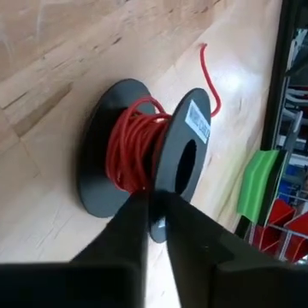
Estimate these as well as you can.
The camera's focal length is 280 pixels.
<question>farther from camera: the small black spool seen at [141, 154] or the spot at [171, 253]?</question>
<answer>small black spool seen at [141, 154]</answer>
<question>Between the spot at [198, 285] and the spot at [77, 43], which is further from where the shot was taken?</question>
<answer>spot at [77, 43]</answer>
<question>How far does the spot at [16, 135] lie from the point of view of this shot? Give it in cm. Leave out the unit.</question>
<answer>7.9</answer>
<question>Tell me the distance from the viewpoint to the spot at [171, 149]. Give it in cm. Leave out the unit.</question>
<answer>9.9</answer>
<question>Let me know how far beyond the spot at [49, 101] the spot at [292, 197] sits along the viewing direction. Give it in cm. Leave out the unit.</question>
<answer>301.3</answer>
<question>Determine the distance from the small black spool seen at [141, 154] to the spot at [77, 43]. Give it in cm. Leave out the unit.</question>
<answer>4.6</answer>
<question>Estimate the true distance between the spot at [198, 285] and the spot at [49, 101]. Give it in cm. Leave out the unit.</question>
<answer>6.8</answer>
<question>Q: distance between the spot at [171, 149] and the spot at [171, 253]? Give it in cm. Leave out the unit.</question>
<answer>3.5</answer>
